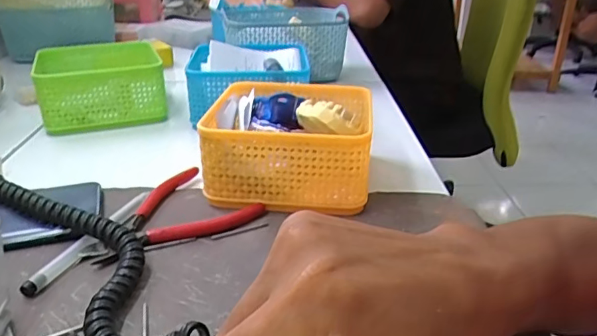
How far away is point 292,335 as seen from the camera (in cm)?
15.4

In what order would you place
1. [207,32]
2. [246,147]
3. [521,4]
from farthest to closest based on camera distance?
1. [521,4]
2. [207,32]
3. [246,147]

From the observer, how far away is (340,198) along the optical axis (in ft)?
1.26

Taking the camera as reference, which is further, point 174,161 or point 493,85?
point 493,85

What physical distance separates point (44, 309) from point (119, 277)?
46mm

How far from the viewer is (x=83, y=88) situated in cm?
52.3

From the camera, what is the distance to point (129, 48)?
63.7 cm

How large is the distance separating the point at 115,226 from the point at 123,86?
0.802 feet

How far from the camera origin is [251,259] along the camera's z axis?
0.34 metres

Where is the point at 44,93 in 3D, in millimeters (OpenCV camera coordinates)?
(-254, -75, 515)

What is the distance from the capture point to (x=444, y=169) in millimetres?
1996

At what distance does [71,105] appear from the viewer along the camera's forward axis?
0.53 m

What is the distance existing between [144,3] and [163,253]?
0.81m

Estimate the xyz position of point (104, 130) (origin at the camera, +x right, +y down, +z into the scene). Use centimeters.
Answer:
(-20.7, -4.0, 54.7)

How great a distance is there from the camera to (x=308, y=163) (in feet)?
1.23

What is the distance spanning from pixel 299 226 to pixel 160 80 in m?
0.42

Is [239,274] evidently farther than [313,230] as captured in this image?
Yes

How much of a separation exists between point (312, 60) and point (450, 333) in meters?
0.55

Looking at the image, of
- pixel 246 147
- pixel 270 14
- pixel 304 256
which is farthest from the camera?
pixel 270 14

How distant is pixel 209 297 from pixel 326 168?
0.13m

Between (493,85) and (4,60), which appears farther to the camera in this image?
(493,85)

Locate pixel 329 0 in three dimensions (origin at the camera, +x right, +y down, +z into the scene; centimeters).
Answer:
(8.4, -45.2, 139.3)

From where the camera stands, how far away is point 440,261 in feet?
0.64
